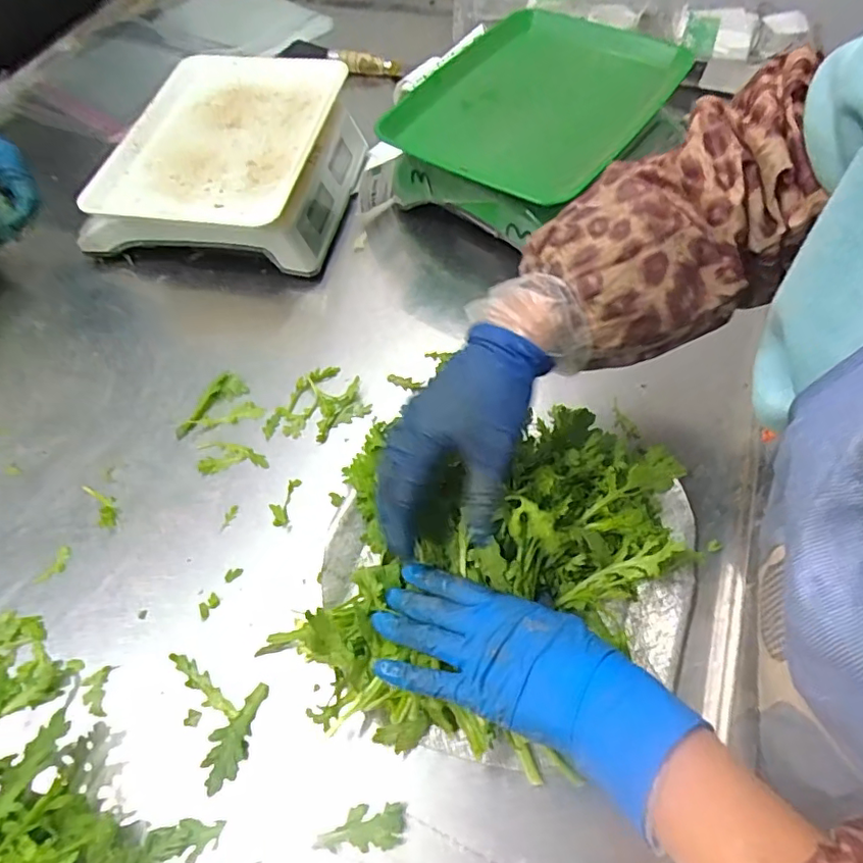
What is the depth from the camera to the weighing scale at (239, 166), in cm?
64.1
